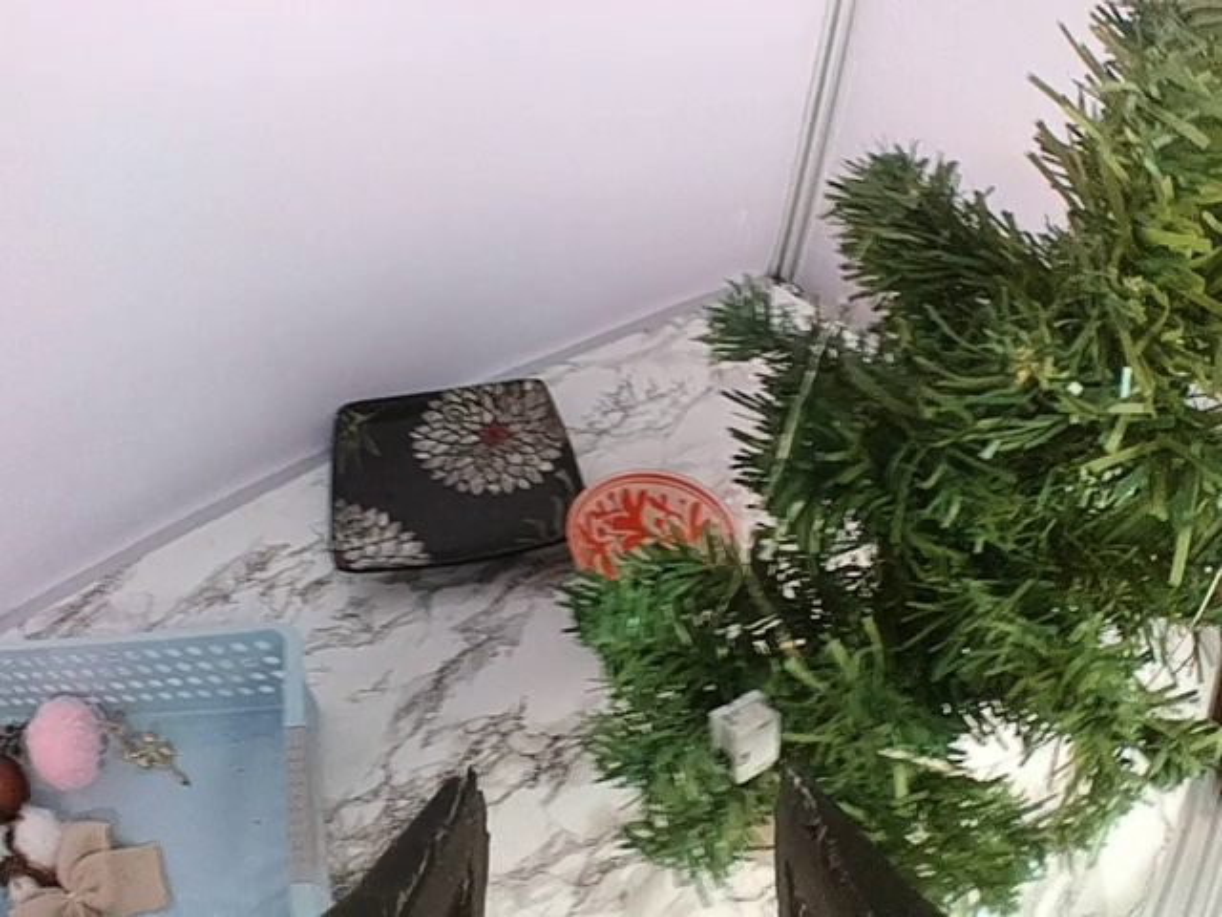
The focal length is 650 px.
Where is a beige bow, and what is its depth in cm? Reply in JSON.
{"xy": [128, 874], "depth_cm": 24.7}
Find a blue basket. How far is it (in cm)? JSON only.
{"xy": [226, 696], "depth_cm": 33.7}
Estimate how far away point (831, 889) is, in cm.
7.0
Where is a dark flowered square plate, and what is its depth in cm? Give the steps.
Location: (455, 476)
Opposite edges: (333, 492), (573, 459)
Span in the image = √((573 − 333)² + (492 − 459)²) = 242 px
Actual span ≈ 19.4 cm
Depth = focal length × actual span / span in the image = 650 × 19.4 / 242 = 52.1 cm
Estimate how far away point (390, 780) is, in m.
0.34
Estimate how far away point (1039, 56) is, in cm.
49.3
